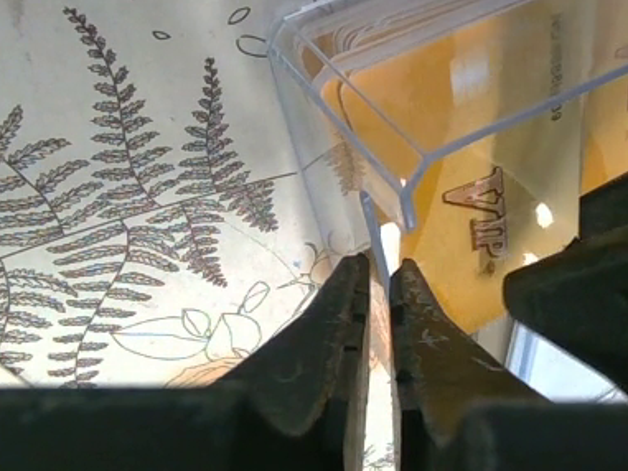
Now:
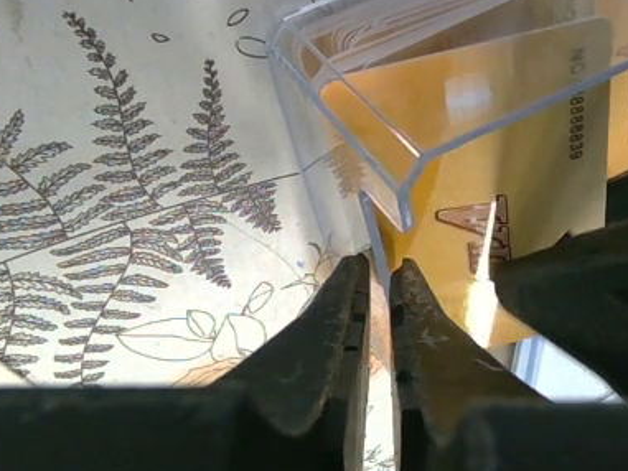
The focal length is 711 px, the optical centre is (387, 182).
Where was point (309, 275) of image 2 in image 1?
[304, 275]
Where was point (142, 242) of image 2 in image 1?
[139, 240]
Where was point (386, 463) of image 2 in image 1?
[382, 461]
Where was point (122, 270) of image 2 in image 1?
[118, 268]
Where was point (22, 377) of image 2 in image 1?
[16, 376]
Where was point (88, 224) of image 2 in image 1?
[85, 222]
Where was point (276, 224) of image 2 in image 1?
[272, 224]
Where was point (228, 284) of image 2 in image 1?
[224, 283]
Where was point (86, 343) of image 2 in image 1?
[80, 341]
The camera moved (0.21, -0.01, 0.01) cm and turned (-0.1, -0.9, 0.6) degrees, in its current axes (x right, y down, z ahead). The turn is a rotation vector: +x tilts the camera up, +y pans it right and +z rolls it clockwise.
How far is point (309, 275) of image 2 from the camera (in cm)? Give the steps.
Match in image 1: (304, 275)
Lens distortion: small
With the camera's turn undone = (304, 275) rotated by (0.1, 0.9, -0.6) degrees = (316, 274)
Disparity in x = 316 - 309 = 7 px, too small to triangulate
Estimated depth ~ 19.0 cm
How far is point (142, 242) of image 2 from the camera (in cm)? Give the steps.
Match in image 1: (139, 240)
Lens distortion: small
With the camera's turn undone = (139, 240) rotated by (0.1, 0.9, -0.6) degrees = (152, 241)
Disparity in x = 152 - 142 = 10 px
Pixels from centre = 152 - 387 = -235 px
Depth = (focal length * move right - pixels from centre * move ahead) / disparity = (711 * 0.21 - (-235) * 0.01) / 10 = (149.31 - (-2.35)) / 10 = 151.66 / 10 = 15.2 cm
